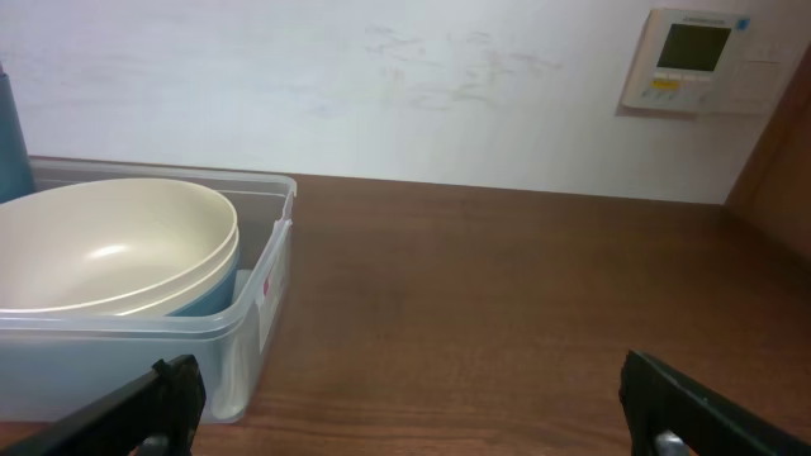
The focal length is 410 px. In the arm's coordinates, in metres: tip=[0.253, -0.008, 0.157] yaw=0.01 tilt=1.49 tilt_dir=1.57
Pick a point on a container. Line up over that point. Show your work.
Container: at (74, 356)
Where the gripper would land: below the picture
Error right in the picture ≈ -0.164 m
Error up in the picture ≈ 0.086 m
Picture right, in the arm's axes = (cos(yaw), sin(yaw)) = (cos(0.01), sin(0.01)) = (1.000, 0.010)
Picture up, in the arm's axes = (-sin(yaw), cos(yaw)) = (-0.010, 1.000)
Move = error right · picture right + error up · picture up = -0.164 · (1.000, 0.010) + 0.086 · (-0.010, 1.000) = (-0.165, 0.084) m
Goal = tip + move = (0.253, -0.008) + (-0.165, 0.084) = (0.088, 0.076) m
Length of the move = √((-0.165)² + 0.084²) = 0.185 m
Lined up already (within 0.02 m)? 0.185 ≥ 0.02, so no
